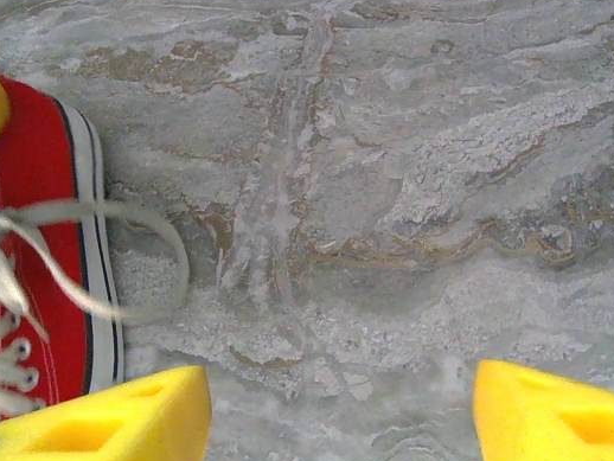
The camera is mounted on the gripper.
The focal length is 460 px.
the point at (x=469, y=389) z distance from camera (centimetres) ... 22.3
the shoe near (x=38, y=224) z distance from camera (centimetres) ... 24.9
the point at (x=525, y=141) z distance from camera (centimetres) ... 25.3
